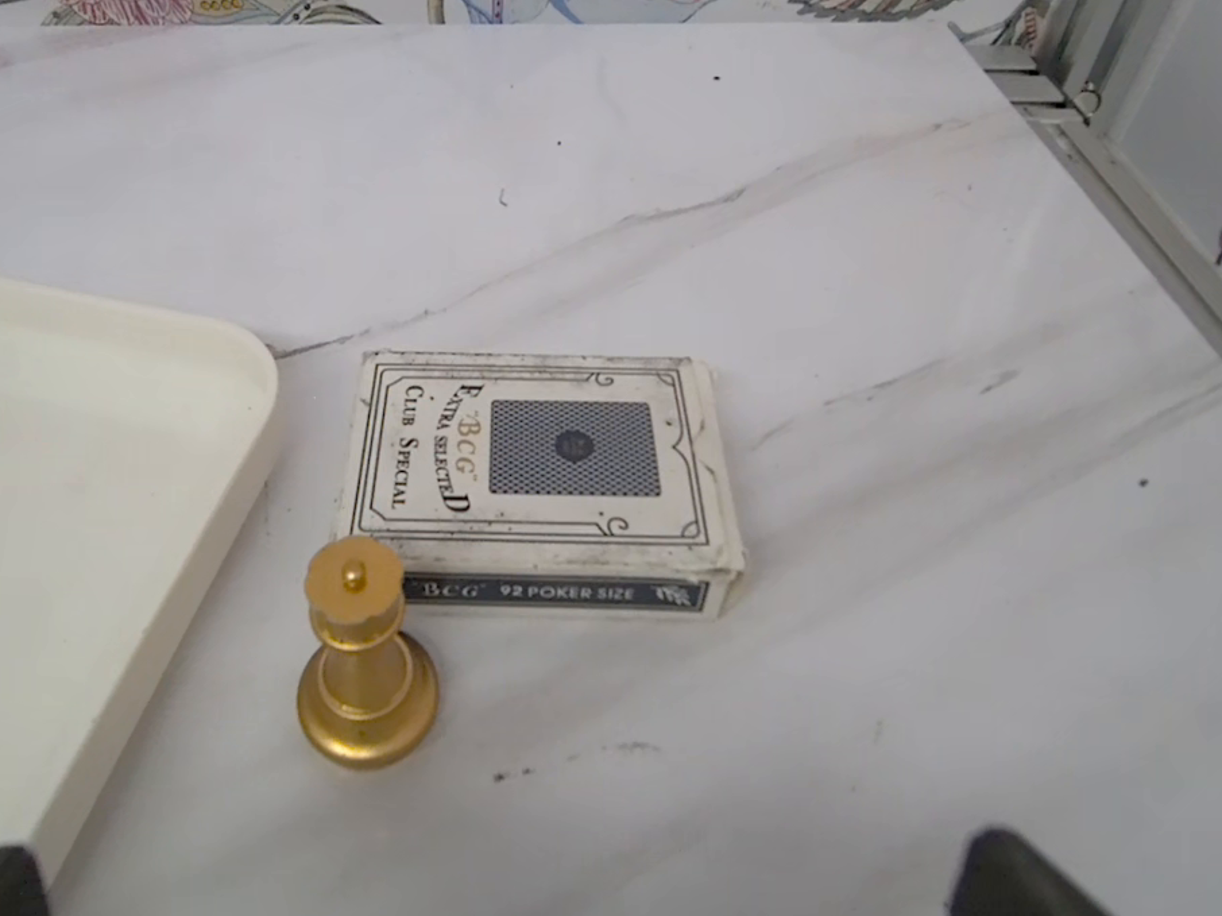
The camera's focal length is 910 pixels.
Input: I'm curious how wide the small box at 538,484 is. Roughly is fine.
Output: It measures about 9 centimetres.
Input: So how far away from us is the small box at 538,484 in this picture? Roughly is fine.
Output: Roughly 21 centimetres.
